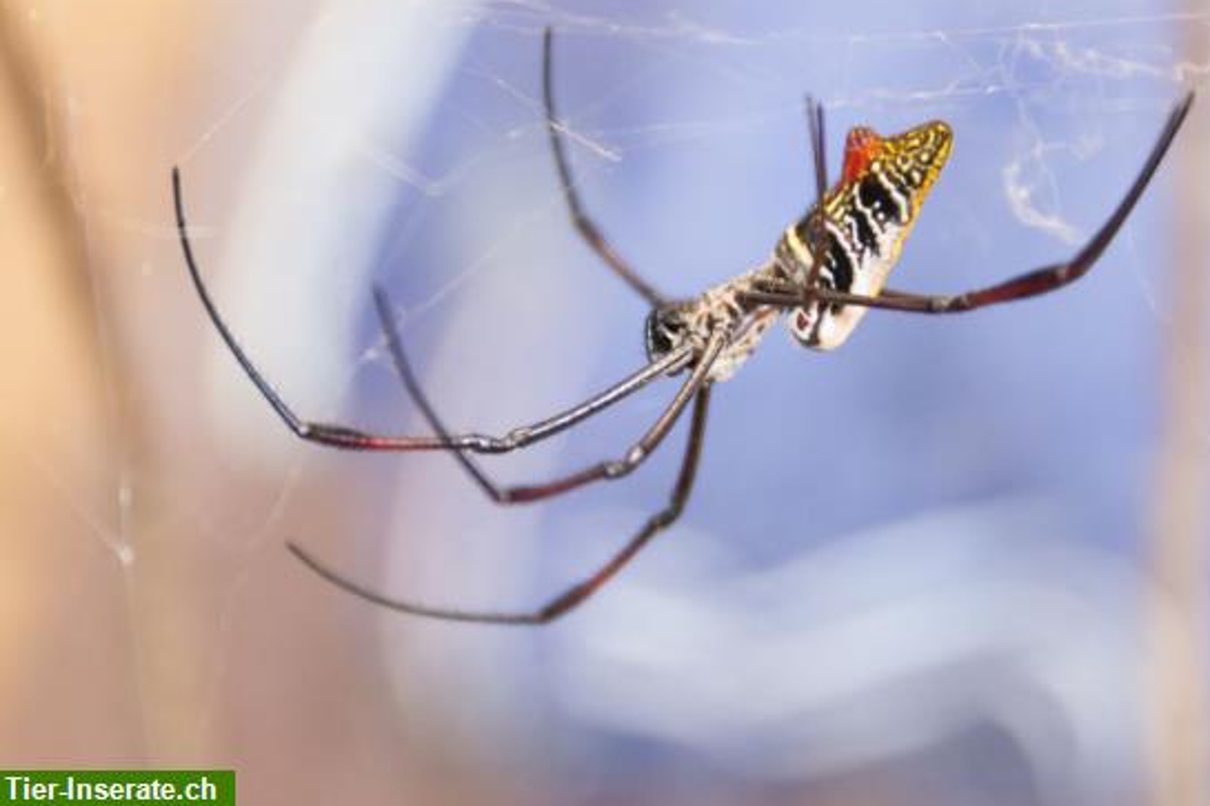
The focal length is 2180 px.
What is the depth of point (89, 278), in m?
0.227
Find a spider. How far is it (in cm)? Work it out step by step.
Pixel: (704, 323)
Edge pixels: (287, 545), (1184, 118)
Size in pixels = √((1184 − 287)² + (545 − 118)²) = 993 px
Actual size ≈ 7.6 cm
Depth = focal length × actual size ÷ size in pixels = 2180 × 7.6 ÷ 993 = 16.7 cm
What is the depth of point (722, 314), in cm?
17.6
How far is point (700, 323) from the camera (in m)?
0.177
